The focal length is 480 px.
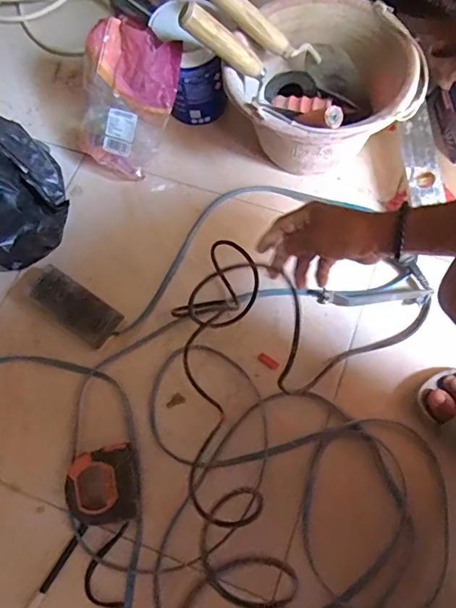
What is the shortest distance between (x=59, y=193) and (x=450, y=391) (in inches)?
24.10

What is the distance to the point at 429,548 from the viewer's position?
569mm

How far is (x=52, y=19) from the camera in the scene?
865 millimetres

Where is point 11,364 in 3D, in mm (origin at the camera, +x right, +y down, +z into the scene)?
(-295, 83, 657)

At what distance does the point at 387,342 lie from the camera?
2.124 feet

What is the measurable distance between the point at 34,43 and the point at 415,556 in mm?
990

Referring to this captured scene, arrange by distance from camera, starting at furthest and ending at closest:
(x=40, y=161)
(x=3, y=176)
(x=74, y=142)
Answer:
(x=74, y=142) > (x=40, y=161) > (x=3, y=176)

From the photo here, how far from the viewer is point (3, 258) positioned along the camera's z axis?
663 mm

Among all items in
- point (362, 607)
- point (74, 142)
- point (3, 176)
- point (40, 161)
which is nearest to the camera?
point (362, 607)

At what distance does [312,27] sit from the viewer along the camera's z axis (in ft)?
2.220

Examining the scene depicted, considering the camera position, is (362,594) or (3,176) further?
(3,176)

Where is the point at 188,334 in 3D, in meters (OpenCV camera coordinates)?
(-0.054, 0.042, 0.660)

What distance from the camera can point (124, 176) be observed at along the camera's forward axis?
750 millimetres

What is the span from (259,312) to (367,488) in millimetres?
261

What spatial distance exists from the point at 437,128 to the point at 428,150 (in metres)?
0.056

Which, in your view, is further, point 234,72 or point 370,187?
point 370,187

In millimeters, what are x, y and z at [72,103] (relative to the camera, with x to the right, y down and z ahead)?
(-260, -337, 805)

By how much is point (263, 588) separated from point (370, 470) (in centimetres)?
18.8

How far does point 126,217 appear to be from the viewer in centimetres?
73.6

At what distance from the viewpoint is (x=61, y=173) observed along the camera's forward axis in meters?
0.757

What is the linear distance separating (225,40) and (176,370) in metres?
0.425

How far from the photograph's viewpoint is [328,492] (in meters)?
0.595
